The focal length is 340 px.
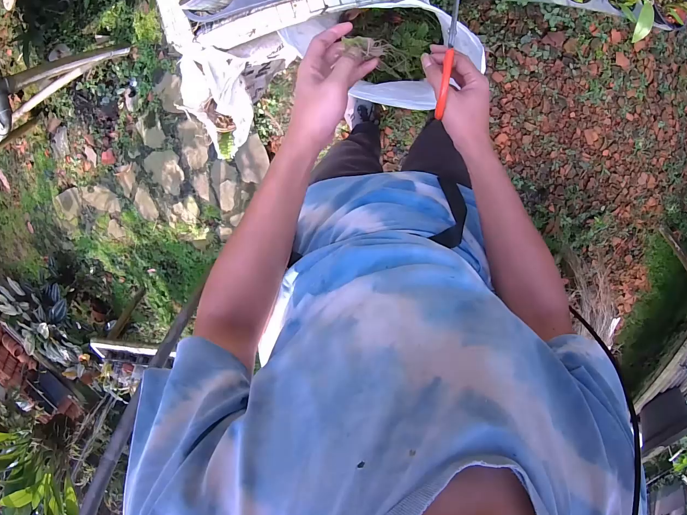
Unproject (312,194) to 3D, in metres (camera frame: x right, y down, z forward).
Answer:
(-0.046, -0.096, 0.506)

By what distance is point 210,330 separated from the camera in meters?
0.349

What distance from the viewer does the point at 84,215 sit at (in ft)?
4.920

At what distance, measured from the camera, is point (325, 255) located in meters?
0.366

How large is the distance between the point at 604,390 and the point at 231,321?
0.387 m

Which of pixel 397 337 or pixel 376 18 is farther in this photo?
pixel 376 18

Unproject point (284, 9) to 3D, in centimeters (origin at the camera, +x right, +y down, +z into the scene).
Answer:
(-8.8, -39.1, 41.7)

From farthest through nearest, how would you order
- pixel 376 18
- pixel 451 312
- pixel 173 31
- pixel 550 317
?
pixel 376 18 → pixel 173 31 → pixel 550 317 → pixel 451 312

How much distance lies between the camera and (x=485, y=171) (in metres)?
0.375

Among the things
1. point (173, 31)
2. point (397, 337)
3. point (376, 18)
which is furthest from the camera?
point (376, 18)

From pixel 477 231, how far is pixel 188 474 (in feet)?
1.387

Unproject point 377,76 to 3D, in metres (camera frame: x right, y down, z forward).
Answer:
(0.101, -0.517, 0.861)

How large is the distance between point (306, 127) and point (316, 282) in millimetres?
166

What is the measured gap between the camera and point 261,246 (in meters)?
0.354

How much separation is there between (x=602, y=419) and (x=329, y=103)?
0.398 meters

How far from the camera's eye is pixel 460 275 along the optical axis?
1.042ft

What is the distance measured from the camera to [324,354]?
24.7 centimetres

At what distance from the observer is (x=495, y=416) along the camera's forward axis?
0.573 feet

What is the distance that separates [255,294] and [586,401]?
0.344 metres

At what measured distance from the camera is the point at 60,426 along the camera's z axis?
2.714 feet

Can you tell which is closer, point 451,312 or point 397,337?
point 397,337

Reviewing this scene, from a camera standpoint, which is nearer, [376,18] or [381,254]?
[381,254]

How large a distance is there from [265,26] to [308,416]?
548 millimetres
